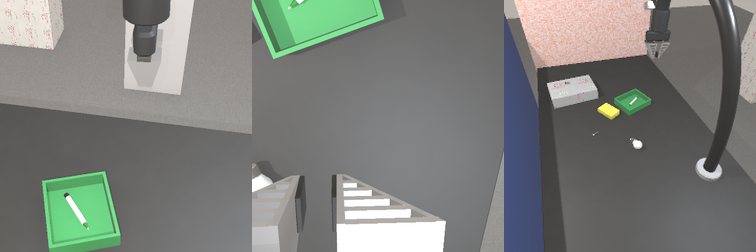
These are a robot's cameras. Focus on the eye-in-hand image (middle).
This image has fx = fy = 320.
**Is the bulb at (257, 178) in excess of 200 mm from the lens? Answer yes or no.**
yes

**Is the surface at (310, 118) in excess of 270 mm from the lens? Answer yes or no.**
yes

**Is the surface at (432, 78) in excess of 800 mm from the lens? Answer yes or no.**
no

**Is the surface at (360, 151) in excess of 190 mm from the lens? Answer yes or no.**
yes

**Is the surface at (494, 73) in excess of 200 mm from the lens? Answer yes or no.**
yes

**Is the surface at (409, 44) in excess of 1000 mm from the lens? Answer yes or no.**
no

